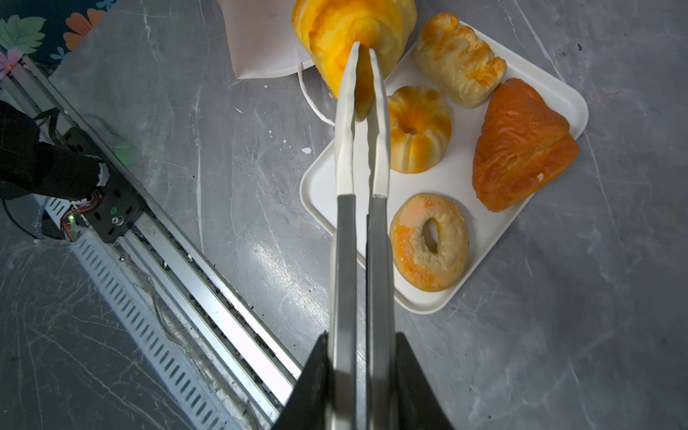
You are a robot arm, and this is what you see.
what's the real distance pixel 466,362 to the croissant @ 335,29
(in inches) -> Roughly 12.0 in
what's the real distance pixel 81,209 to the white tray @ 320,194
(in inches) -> Roughly 13.8 in
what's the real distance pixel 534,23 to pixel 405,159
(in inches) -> Roughly 10.0 in
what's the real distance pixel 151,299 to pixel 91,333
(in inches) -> Roughly 3.5 in
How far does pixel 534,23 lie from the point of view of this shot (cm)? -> Roughly 31.7 cm
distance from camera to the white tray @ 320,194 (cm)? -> Roughly 31.2 cm
